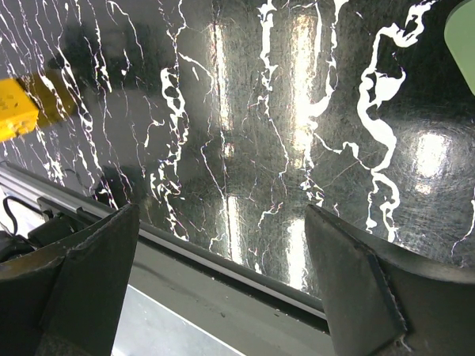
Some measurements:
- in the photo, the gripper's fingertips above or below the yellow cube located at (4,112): below
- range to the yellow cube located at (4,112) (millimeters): 415
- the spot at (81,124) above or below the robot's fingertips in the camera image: above
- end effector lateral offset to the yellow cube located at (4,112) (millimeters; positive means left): +296
